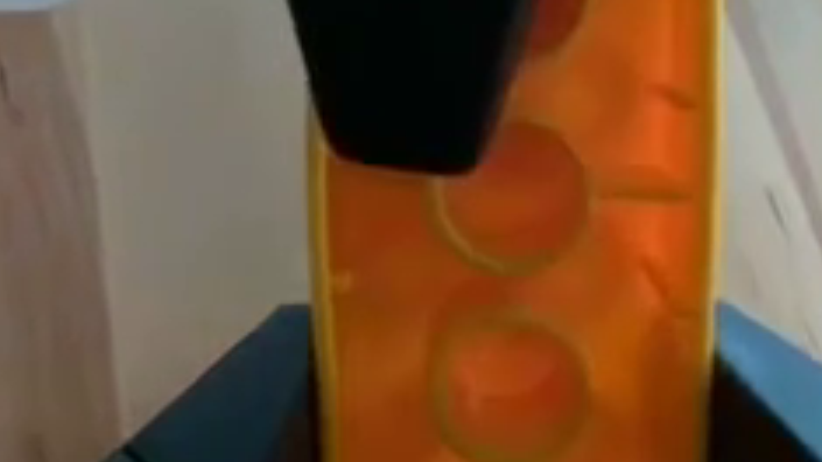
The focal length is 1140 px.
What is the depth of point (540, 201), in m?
0.087
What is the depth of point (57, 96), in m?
0.295
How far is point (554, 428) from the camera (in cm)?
8.7
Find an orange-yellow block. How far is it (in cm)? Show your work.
Pixel: (508, 278)
Endpoints: (311, 177), (713, 188)
Span in pixels = sqrt((713 - 311)^2 + (188 - 177)^2) = 402 px
Real span: about 3.1 cm
Distance = focal length * real span / span in pixels = 1140 * 3.1 / 402 = 8.8 cm
